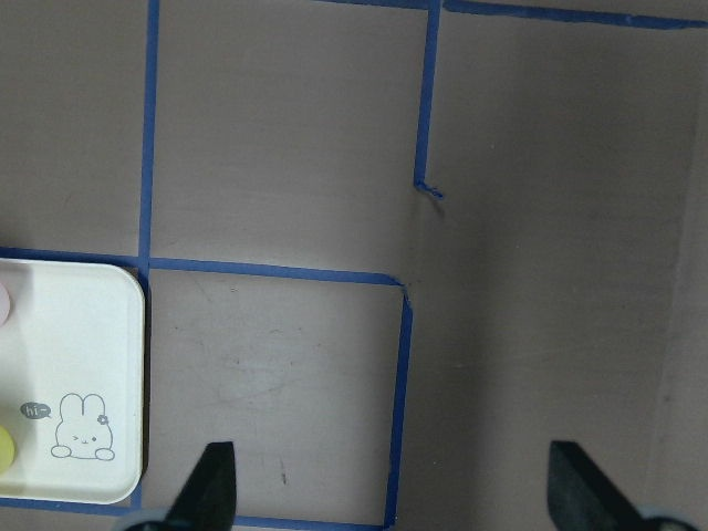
- Tell me how far into the scene the small rabbit drawing sits, measured from the camera.
- About 478 mm.
- left or right to line up w/ the small rabbit drawing?
- Left, that's it.
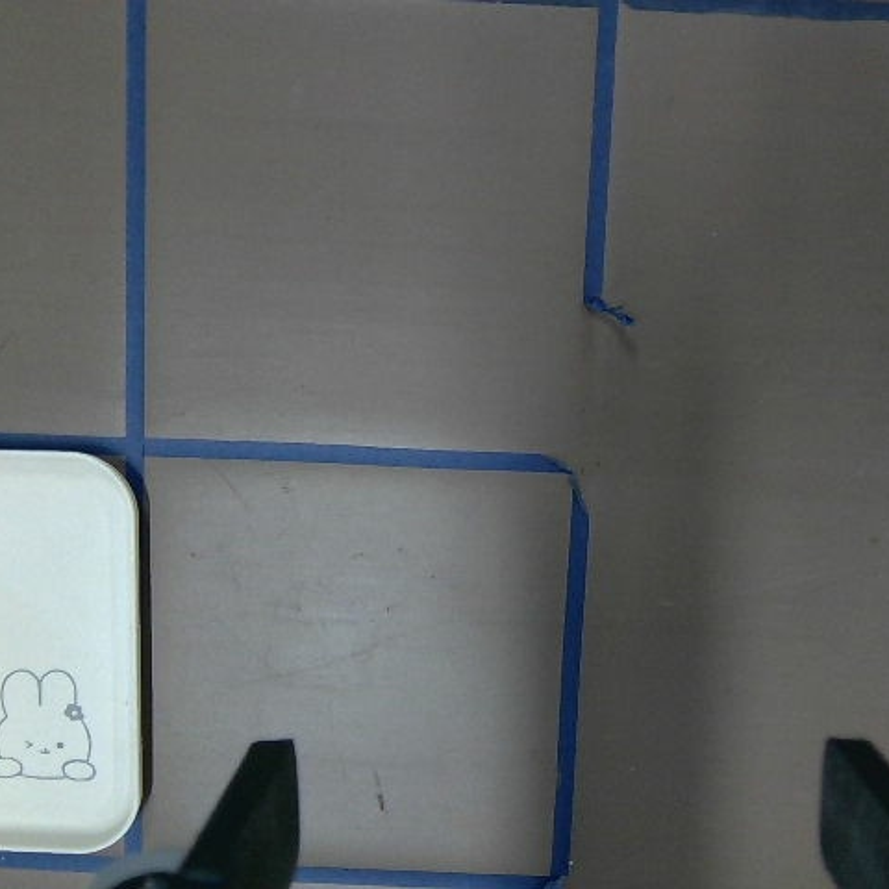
- Tell me how far into the scene the small rabbit drawing sits, measured from the camera.
- About 476 mm.
- left or right to line up w/ the small rabbit drawing?
- Left, that's it.
